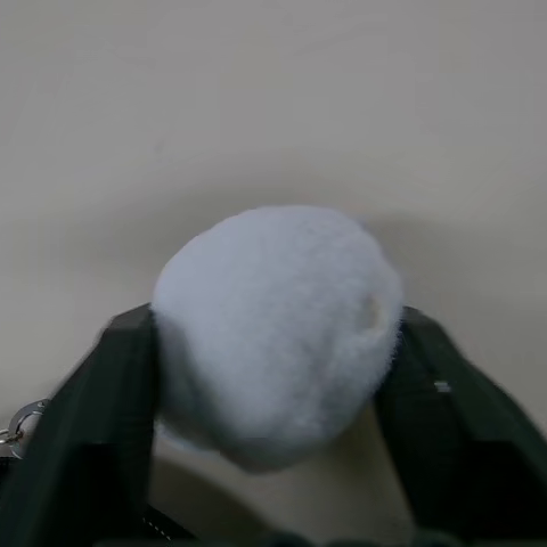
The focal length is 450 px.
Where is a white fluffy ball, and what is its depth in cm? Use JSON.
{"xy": [271, 325], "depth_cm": 7.2}
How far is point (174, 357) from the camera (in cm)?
8.0
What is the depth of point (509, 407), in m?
0.066
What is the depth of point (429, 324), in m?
0.078
